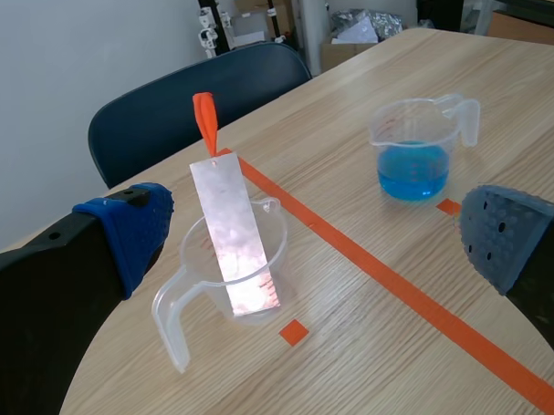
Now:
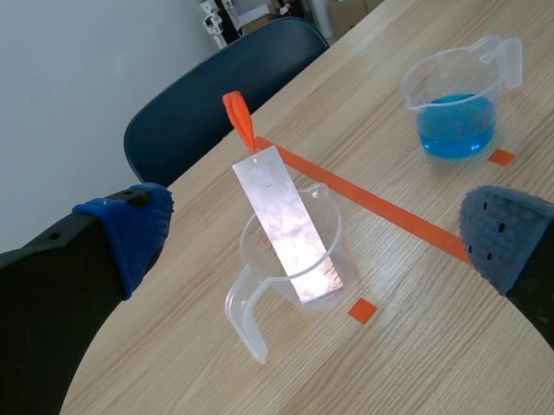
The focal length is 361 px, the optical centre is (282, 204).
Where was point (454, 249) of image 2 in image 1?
[393, 284]
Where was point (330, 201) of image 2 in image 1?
[280, 217]
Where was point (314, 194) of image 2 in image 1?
[265, 207]
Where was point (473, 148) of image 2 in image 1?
[424, 193]
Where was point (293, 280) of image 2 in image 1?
[228, 287]
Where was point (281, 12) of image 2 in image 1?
[276, 41]
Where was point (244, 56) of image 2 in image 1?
[228, 70]
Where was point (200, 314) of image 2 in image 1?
[128, 313]
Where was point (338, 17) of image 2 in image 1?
[327, 58]
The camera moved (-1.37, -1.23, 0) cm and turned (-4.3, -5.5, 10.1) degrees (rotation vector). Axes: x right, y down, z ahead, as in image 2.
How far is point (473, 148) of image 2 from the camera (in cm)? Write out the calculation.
Match in image 1: (424, 193)
Lens distortion: small
Without the rotation = (424, 193) rotated by (4.3, 5.5, -10.1) degrees = (460, 136)
Parallax in x = 460 - 473 = -13 px
Pixels from centre = 460 - 282 = 178 px
Depth = (focal length * move right - pixels from centre * move ahead) / parallax = (361 * (-1.37) - 178 * 0) / (-13) = (-494.57 - 0) / (-13) = -494.57 / (-13) = 38.0 cm
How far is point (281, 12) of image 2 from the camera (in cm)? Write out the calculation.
Match in image 1: (276, 41)
Lens distortion: small
Without the rotation = (276, 41) rotated by (4.3, 5.5, -10.1) degrees = (279, 8)
Parallax in y = 8 - 12 = -4 px, too small to triangulate
Depth ~ 187.4 cm
